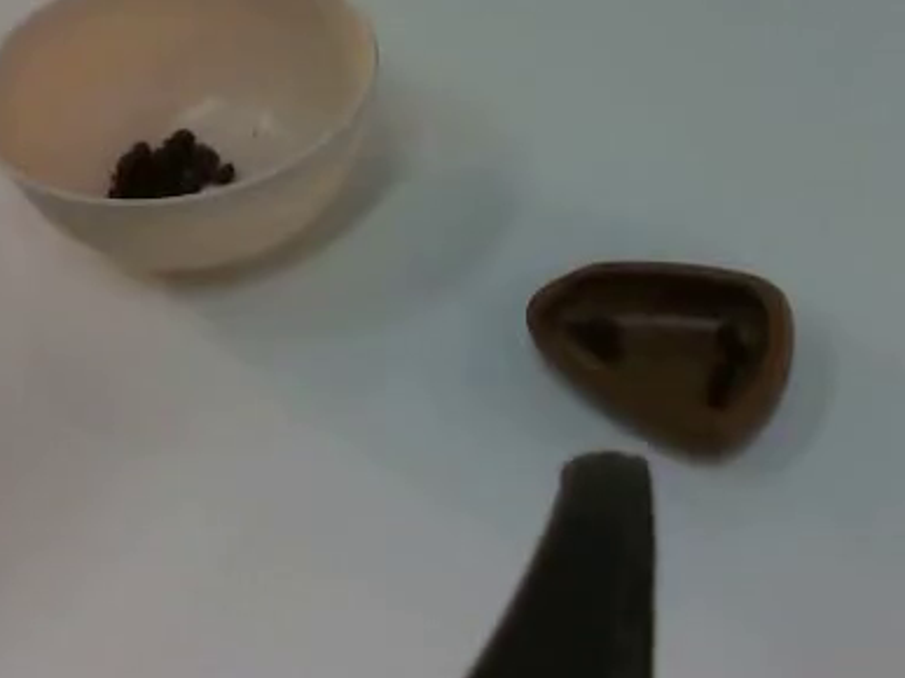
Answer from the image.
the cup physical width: 9.0 cm
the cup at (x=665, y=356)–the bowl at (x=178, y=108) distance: 23.7 cm
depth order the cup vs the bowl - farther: the bowl
